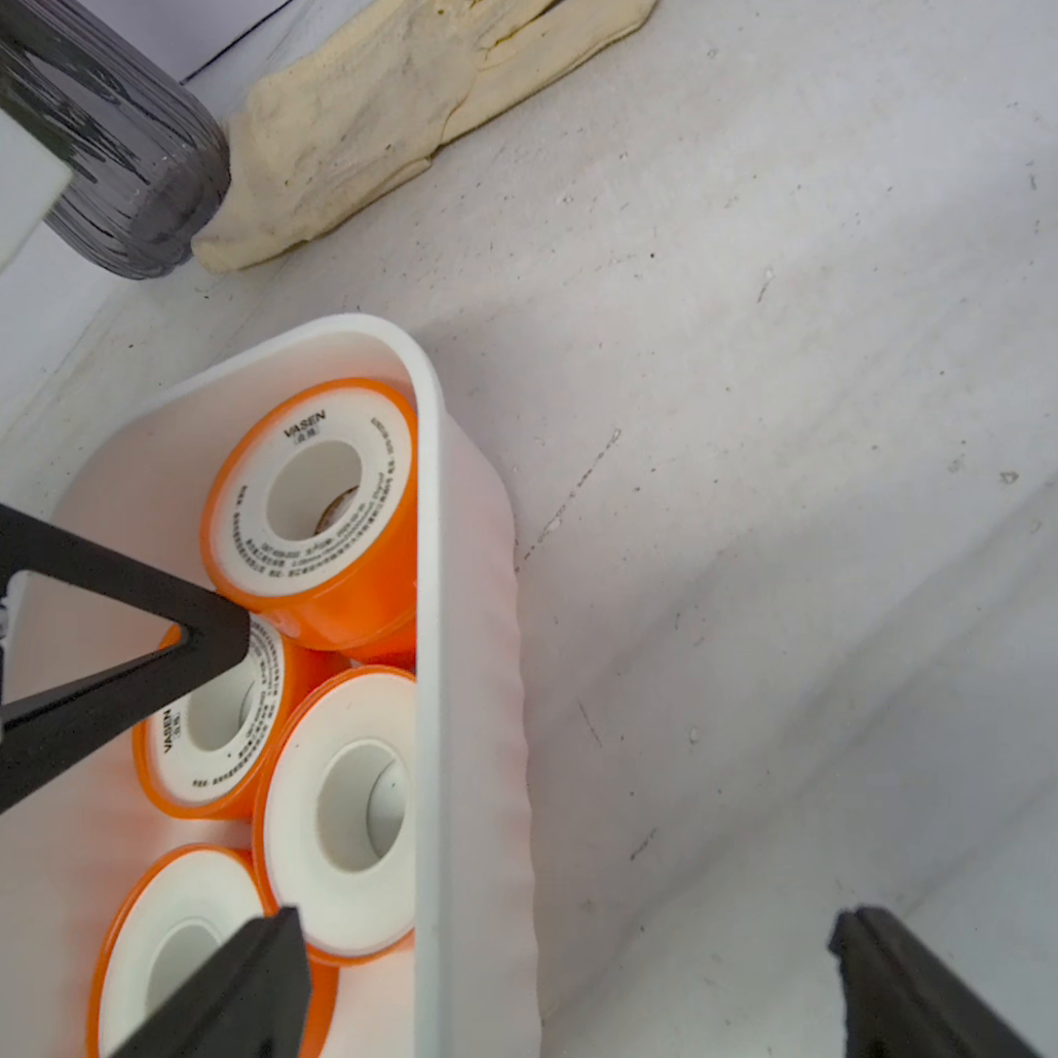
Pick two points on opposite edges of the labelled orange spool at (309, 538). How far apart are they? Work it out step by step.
True size ≈ 7.4 cm
Opposite edges: (307, 646), (313, 386)
Size in the image = sqrt((313 - 307)^2 + (646 - 386)^2) = 260 px
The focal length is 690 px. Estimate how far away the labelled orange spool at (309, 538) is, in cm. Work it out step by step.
Distance = focal length * true size / size in the image = 690 * 7.4 / 260 = 19.6 cm
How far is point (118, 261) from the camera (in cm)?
38.3
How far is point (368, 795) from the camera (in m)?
0.206
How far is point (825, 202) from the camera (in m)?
0.219
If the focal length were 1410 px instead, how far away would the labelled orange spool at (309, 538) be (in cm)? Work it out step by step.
Distance = focal length * true size / size in the image = 1410 * 7.4 / 260 = 40.1 cm
